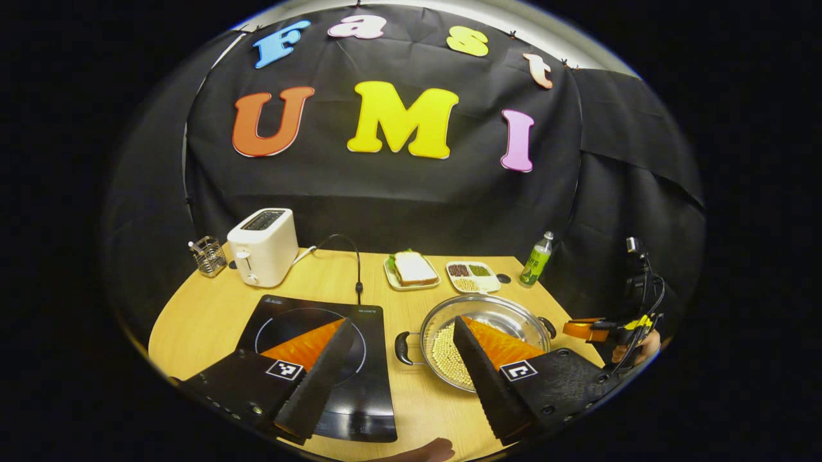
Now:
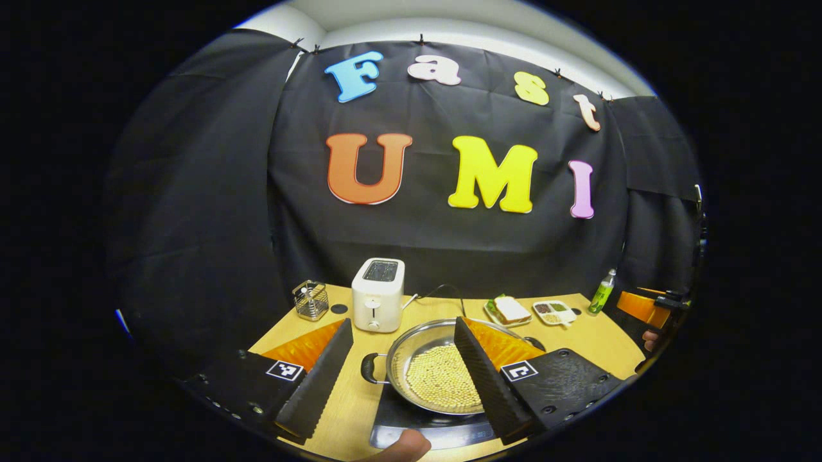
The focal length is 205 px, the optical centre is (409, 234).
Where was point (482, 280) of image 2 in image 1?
[389, 233]
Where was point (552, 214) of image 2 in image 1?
[477, 163]
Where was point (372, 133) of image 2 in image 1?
[276, 90]
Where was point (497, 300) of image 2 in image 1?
[398, 255]
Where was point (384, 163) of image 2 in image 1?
[284, 115]
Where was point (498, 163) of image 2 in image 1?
[407, 105]
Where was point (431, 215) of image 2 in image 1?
[330, 162]
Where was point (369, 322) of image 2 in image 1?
[248, 275]
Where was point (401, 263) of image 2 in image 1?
[288, 212]
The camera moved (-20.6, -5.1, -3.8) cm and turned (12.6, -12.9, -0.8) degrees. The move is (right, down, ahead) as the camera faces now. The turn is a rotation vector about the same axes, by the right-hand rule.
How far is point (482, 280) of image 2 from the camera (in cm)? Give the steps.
Match in image 1: (389, 233)
Lens distortion: too large to triangulate
Depth ≈ 79.6 cm
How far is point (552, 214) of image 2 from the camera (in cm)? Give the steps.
Match in image 1: (477, 163)
Lens distortion: too large to triangulate
Depth ≈ 73.7 cm
